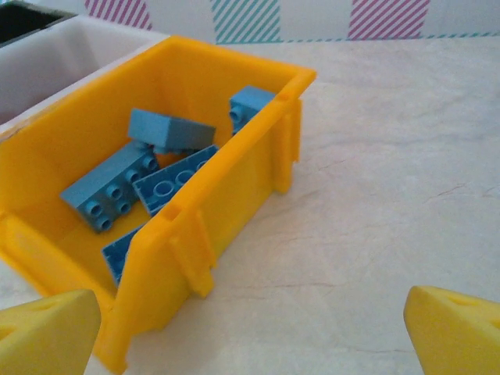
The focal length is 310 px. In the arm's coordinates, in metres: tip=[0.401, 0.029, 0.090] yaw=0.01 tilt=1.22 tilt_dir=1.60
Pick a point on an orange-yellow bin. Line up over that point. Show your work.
Orange-yellow bin: at (186, 78)
Where the gripper would land: (262, 369)
Offset right in the image ≈ -0.048 m
Offset up in the image ≈ 0.184 m
Image right, in the arm's axes = (cos(yaw), sin(yaw)) = (cos(0.01), sin(0.01)) = (1.000, 0.010)
Image up, in the arm's axes = (-sin(yaw), cos(yaw)) = (-0.010, 1.000)
Move = offset right × image right + offset up × image up = -0.048 × (1.000, 0.010) + 0.184 × (-0.010, 1.000) = (-0.050, 0.184) m
Goal = tip + move = (0.401, 0.029) + (-0.050, 0.184) = (0.351, 0.213) m
Length of the move = √((-0.050)² + 0.184²) = 0.191 m
Already lined up (within 0.02 m)? 0.191 ≥ 0.02, so no
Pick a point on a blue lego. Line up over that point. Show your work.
Blue lego: at (103, 195)
Where the gripper would land: (262, 369)
Offset right in the image ≈ -0.096 m
Offset up in the image ≈ 0.094 m
Image right, in the arm's axes = (cos(yaw), sin(yaw)) = (cos(0.01), sin(0.01)) = (1.000, 0.010)
Image up, in the arm's axes = (-sin(yaw), cos(yaw)) = (-0.010, 1.000)
Move = offset right × image right + offset up × image up = -0.096 × (1.000, 0.010) + 0.094 × (-0.010, 1.000) = (-0.097, 0.093) m
Goal = tip + move = (0.401, 0.029) + (-0.097, 0.093) = (0.304, 0.122) m
Length of the move = √((-0.097)² + 0.093²) = 0.134 m
Already lined up (within 0.02 m)? 0.134 ≥ 0.02, so no
